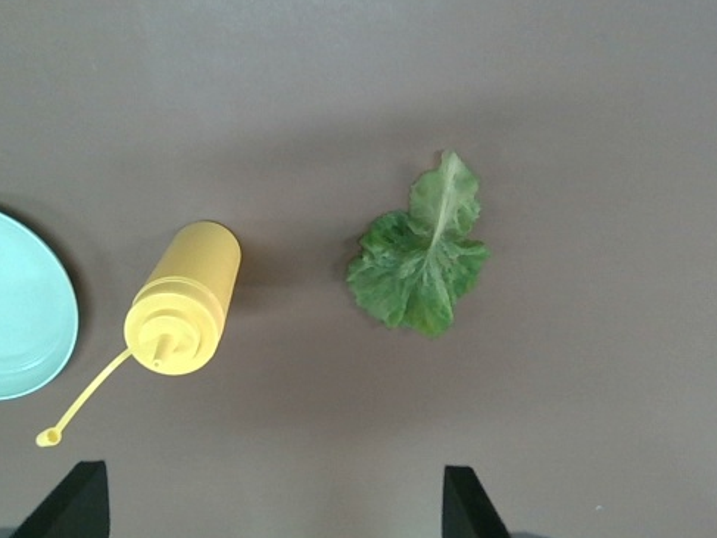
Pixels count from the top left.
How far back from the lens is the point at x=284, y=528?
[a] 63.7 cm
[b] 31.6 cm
[a] 63.7 cm
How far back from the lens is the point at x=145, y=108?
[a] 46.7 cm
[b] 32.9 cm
[a] 46.7 cm
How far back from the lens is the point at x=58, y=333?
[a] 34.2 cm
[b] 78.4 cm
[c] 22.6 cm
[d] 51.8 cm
[d] 51.8 cm
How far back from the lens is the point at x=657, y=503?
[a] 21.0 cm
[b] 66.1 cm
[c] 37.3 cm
[b] 66.1 cm
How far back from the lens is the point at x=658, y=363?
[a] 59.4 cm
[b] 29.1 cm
[a] 59.4 cm
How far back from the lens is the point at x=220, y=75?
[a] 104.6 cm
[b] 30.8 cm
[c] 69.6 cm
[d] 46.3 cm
[d] 46.3 cm
